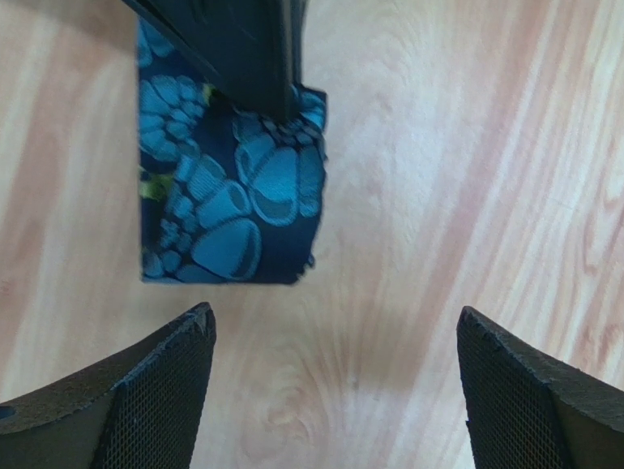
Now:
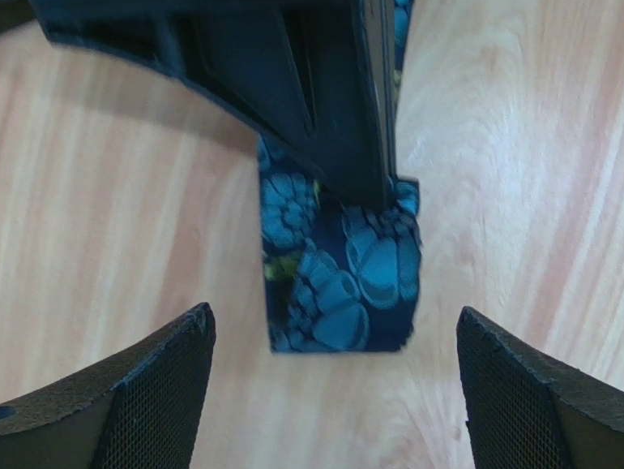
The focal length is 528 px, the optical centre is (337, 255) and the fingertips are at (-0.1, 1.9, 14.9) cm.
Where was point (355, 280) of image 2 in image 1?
[246, 192]
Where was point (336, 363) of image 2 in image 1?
[222, 298]
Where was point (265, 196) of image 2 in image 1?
[144, 101]
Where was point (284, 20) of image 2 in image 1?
out of view
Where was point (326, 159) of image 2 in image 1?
[219, 52]
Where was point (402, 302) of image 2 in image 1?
[301, 219]
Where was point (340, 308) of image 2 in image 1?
[227, 225]
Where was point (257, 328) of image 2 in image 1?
[128, 254]
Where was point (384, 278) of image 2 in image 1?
[281, 192]
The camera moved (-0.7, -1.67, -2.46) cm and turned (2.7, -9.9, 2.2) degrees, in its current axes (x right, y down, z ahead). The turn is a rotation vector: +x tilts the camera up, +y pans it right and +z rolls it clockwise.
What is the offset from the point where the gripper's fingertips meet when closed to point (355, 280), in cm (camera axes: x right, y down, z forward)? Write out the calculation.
Match in image 1: (246, 192)
Lens distortion: small
Corrected for the turn = (246, 192) rotated by (-2.7, 9.9, -2.2) degrees = (336, 220)
Shift in y = 220 - 280 = -60 px
Pixels from centre = 220 - 255 = -35 px
Depth = (focal length * move down - pixels from centre * move ahead) / shift = (528 * (-1.67) - (-35) * (-2.46)) / (-60) = (-881.76 - 86.1) / (-60) = -967.86 / (-60) = 16.1 cm
Right of the camera = (x - centre x) * depth / focal length = (355 - 337) * 16.1 / 528 = 0.5 cm
Down from the camera = (y - centre y) * depth / focal length = (280 - 255) * 16.1 / 528 = 0.8 cm
Offset = (right, down, depth) - fingertips = (0.5, 0.8, 16.1) - (-0.1, 1.9, 14.9) = (0.6, -1.1, 1.2) cm
Would closing now pinch that exact spot? no
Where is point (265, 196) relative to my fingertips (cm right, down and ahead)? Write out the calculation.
Match in image 1: (144, 101)
Lens distortion: small
Corrected for the turn = (144, 101) rotated by (-2.7, 9.9, -2.2) degrees = (239, 139)
Shift in y = 139 - 196 = -57 px
Pixels from centre = 139 - 255 = -116 px
Depth = (focal length * move down - pixels from centre * move ahead) / shift = (528 * (-1.67) - (-116) * (-2.46)) / (-57) = (-881.76 - 285.36) / (-57) = -1167.12 / (-57) = 20.5 cm
Right of the camera = (x - centre x) * depth / focal length = (265 - 337) * 20.5 / 528 = -2.8 cm
Down from the camera = (y - centre y) * depth / focal length = (196 - 255) * 20.5 / 528 = -2.3 cm
Offset = (right, down, depth) - fingertips = (-2.8, -2.3, 20.5) - (-0.1, 1.9, 14.9) = (-2.7, -4.2, 5.6) cm
Would closing now pinch that exact spot? no
